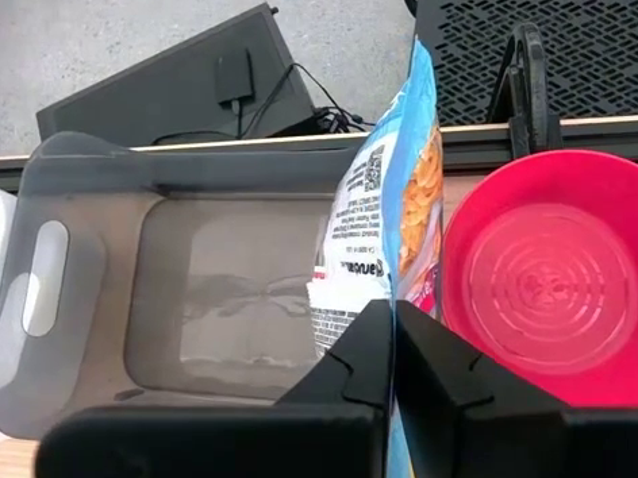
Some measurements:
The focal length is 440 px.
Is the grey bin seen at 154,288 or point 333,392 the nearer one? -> Point 333,392
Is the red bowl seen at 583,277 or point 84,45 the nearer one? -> The red bowl seen at 583,277
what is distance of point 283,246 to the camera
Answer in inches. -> 10.4 inches
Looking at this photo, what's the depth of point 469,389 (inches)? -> 2.4 inches
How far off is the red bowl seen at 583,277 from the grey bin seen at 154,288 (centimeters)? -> 24.6 centimeters
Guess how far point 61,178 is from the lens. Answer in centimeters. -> 22.6 centimeters
